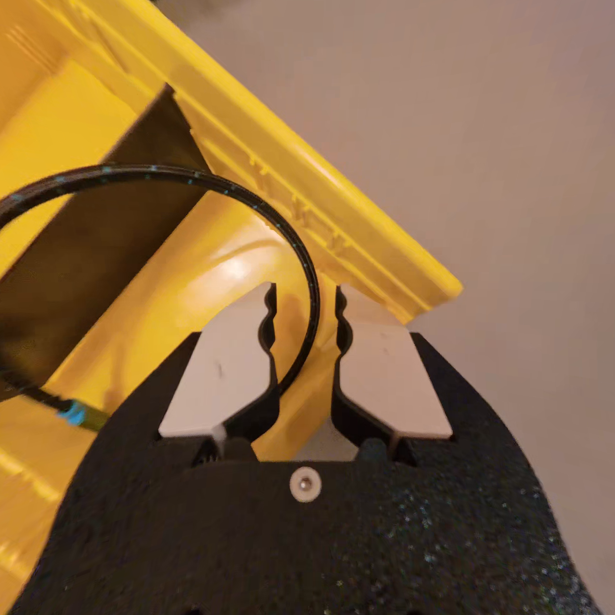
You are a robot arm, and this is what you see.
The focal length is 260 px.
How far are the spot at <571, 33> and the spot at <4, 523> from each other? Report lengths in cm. approx. 44.2 centimeters
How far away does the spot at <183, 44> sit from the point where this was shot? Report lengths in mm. approx. 82 millimeters
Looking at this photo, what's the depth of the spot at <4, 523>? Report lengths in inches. approx. 4.6 inches
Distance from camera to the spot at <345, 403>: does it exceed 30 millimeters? yes
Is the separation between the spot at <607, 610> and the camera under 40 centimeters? yes
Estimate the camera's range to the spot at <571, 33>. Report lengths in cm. approx. 18.3 centimeters
